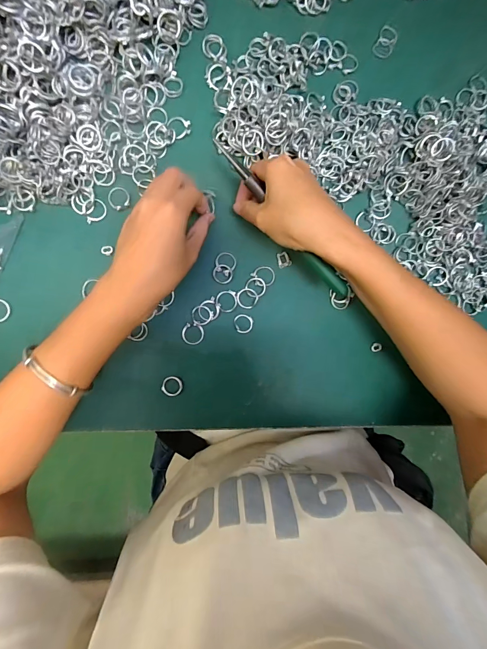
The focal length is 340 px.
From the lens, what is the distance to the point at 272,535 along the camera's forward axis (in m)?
0.220

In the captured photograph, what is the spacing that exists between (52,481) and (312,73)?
121.2 cm

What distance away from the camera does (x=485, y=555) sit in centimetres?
22.8

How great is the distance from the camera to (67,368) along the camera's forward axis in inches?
10.67

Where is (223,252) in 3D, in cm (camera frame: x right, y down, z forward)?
(-2.1, -7.4, 35.4)

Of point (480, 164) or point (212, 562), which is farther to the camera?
point (480, 164)

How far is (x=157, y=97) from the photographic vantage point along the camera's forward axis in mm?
339

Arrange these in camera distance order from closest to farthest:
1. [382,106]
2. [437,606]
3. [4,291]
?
[437,606] → [4,291] → [382,106]

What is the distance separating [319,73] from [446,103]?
5.76 inches

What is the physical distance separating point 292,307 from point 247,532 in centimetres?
21.6

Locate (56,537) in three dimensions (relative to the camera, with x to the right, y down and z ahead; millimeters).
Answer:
(-579, 657, 1051)

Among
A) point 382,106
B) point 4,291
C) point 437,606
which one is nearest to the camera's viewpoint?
point 437,606

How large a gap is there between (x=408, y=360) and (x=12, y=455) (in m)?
0.337

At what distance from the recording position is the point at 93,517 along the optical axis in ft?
3.582

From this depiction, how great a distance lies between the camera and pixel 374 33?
36.7 centimetres

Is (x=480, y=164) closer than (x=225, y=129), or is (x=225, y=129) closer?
(x=225, y=129)

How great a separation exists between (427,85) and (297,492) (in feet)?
1.424

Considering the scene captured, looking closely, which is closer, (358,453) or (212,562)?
(212,562)

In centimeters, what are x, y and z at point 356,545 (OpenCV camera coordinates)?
(7.0, 13.8, 21.3)

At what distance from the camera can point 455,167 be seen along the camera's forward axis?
352mm

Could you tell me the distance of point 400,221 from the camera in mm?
373

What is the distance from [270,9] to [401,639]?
0.526 metres

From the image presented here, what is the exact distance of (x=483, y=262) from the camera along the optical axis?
1.236ft
